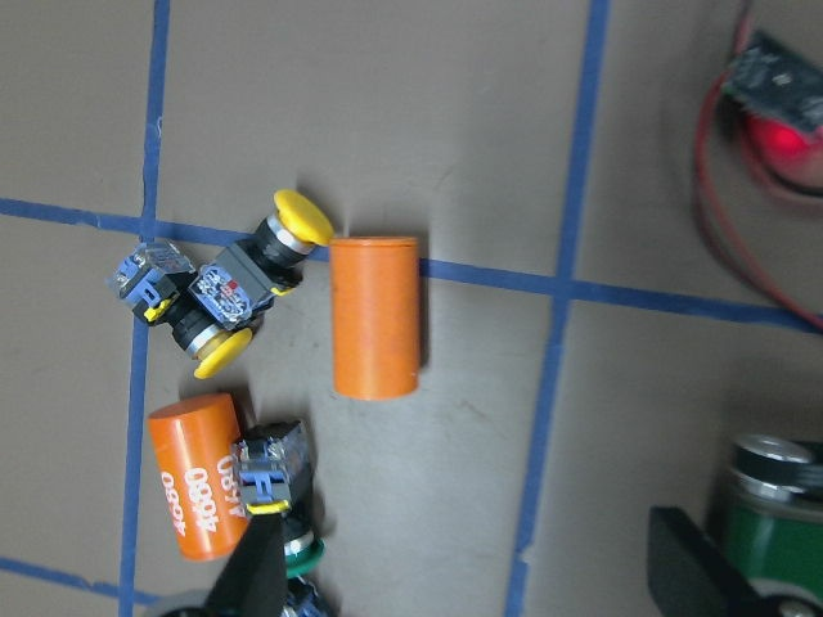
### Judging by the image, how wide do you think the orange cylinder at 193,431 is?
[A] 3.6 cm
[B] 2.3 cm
[A]

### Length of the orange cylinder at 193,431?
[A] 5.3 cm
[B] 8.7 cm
[B]

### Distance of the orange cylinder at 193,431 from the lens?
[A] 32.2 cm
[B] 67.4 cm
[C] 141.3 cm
[A]

